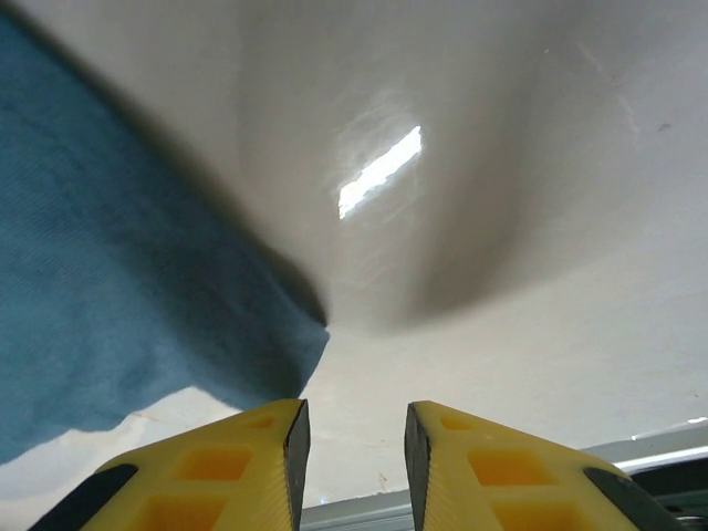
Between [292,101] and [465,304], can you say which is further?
[465,304]

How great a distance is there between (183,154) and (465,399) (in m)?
0.101

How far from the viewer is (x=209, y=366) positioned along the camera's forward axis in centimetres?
11.6

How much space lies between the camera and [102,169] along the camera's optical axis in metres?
0.071

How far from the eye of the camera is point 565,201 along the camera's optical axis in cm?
7.0

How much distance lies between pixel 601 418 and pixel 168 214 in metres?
0.133

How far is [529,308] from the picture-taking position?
9.2 cm

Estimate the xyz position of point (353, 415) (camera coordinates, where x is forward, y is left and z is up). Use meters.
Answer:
(0.139, 0.000, -0.048)

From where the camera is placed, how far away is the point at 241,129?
64 millimetres

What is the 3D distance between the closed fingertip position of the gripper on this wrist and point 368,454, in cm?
8.3

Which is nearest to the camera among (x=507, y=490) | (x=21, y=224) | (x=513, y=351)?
(x=507, y=490)

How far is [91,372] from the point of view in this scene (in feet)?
0.401

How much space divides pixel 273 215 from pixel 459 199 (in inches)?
1.25

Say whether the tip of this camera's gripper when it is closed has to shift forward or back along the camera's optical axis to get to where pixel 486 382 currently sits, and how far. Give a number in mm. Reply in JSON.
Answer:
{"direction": "forward", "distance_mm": 24}

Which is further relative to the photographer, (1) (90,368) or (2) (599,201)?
(1) (90,368)

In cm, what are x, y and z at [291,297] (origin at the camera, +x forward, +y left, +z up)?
(9.4, 1.3, -0.7)

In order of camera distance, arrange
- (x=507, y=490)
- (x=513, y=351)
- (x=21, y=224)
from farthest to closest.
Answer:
1. (x=513, y=351)
2. (x=21, y=224)
3. (x=507, y=490)

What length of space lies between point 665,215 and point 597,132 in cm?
2.2

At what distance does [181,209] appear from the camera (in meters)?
0.077

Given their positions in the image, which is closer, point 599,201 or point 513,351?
point 599,201

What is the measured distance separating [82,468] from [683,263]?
251 millimetres

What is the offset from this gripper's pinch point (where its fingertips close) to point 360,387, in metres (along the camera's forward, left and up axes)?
(0.031, -0.001, -0.001)

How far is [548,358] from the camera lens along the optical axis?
10.7 cm

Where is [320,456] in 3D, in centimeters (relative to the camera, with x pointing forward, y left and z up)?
(17.2, 1.3, -7.6)

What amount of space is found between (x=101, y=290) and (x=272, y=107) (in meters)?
0.063

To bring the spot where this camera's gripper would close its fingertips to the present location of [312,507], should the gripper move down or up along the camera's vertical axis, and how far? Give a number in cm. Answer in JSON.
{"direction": "down", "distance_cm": 10.0}

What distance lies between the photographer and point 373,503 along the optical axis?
0.225 metres
